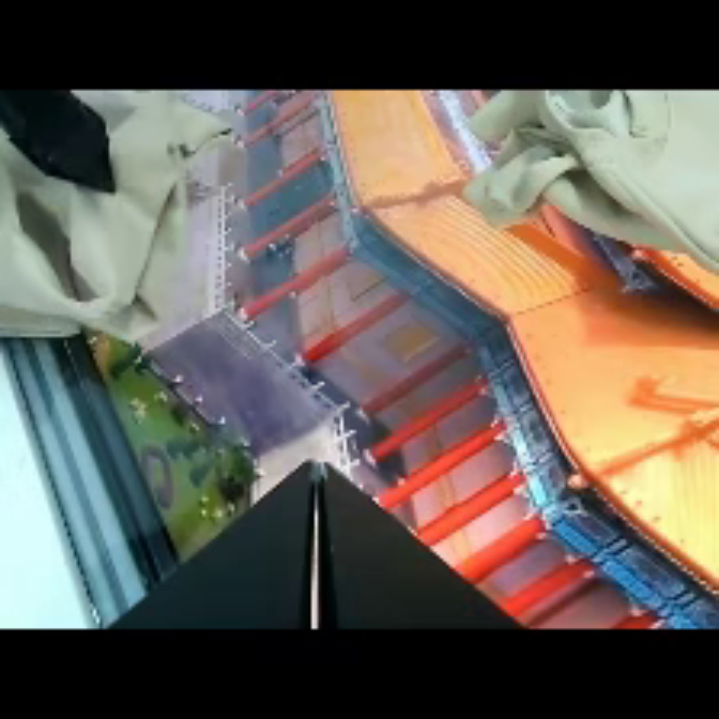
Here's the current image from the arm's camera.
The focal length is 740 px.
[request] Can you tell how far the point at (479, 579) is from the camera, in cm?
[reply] From the lens, the point at (479, 579) is about 44.4 centimetres away.
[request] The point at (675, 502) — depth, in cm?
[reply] Seen from the camera, the point at (675, 502) lies at a depth of 43.0 centimetres.
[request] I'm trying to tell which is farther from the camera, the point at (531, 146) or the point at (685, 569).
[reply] In terms of distance to the camera, between the point at (531, 146) and the point at (685, 569) the larger belongs to the point at (531, 146).
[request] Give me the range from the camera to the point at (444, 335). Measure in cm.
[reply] The camera's distance to the point at (444, 335) comes out to 54.8 centimetres.
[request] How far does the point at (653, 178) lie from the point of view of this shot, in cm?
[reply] In this image, the depth of the point at (653, 178) is roughly 49.9 centimetres.
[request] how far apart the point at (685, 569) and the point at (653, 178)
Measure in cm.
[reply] Between the point at (685, 569) and the point at (653, 178), the distance is 26.1 centimetres.
